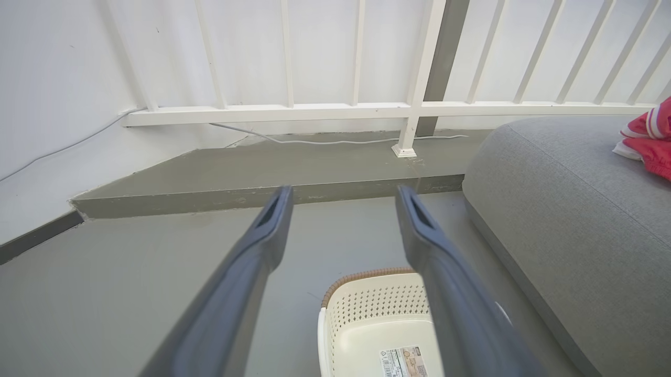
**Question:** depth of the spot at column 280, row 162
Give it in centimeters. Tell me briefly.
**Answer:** Measured from the camera, the spot at column 280, row 162 is 85.1 centimeters away.

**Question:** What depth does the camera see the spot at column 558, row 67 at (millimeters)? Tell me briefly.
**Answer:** From the lens, the spot at column 558, row 67 is about 952 millimeters away.

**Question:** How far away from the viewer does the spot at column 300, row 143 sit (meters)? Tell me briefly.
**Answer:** From the lens, the spot at column 300, row 143 is about 0.950 meters away.

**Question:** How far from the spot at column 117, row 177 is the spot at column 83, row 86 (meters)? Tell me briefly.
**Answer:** The spot at column 83, row 86 and the spot at column 117, row 177 are 0.270 meters apart.

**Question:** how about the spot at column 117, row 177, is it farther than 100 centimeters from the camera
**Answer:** no

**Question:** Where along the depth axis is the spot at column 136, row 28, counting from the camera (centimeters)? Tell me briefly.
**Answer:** In camera coordinates, the spot at column 136, row 28 has a depth of 61.7 centimeters.

